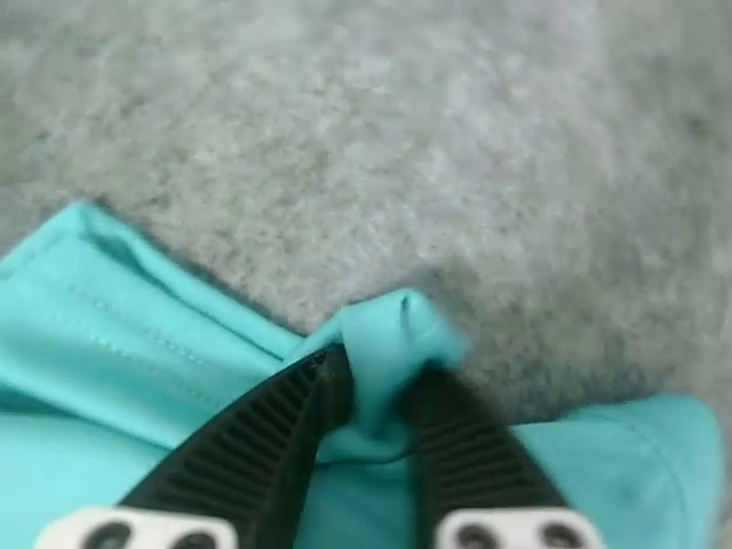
- viewer distance to point (381, 213): 4.4 inches
- distance camera to point (570, 412): 4.6 inches
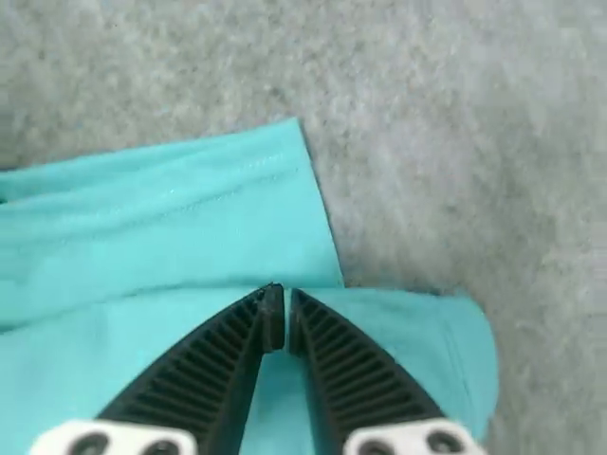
- viewer distance to point (334, 130): 6.2 inches
- distance camera to point (553, 318): 7.0 inches
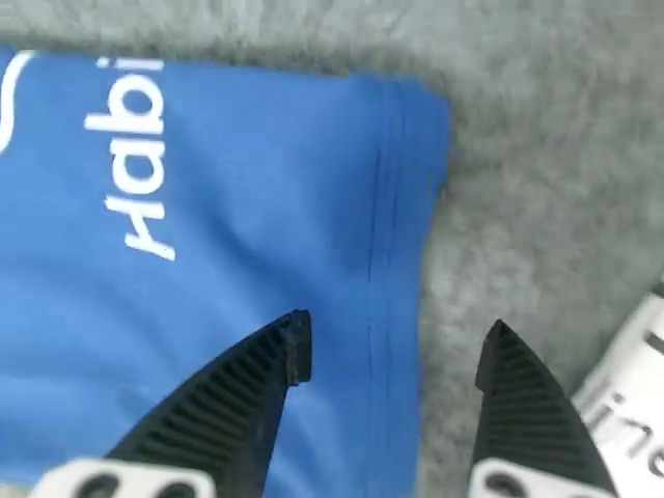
- viewer distance to point (606, 307): 6.2 inches
- distance camera to point (315, 445): 6.5 inches
